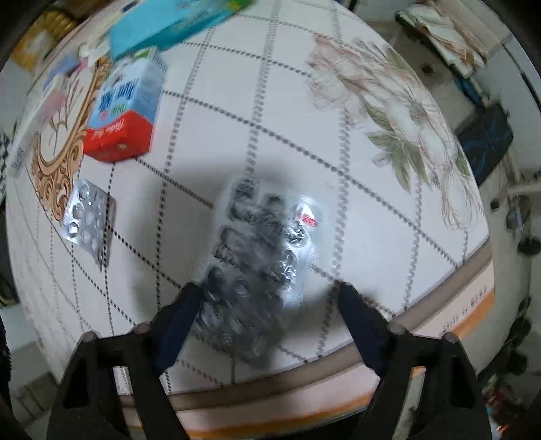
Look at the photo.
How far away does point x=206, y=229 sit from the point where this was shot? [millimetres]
About 120mm
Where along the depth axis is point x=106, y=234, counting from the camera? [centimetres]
About 12.6cm
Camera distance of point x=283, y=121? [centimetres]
About 11.5cm
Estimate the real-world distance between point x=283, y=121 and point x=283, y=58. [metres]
About 0.059m
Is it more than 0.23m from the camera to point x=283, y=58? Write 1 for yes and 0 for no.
0
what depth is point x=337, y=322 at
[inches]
About 4.5in
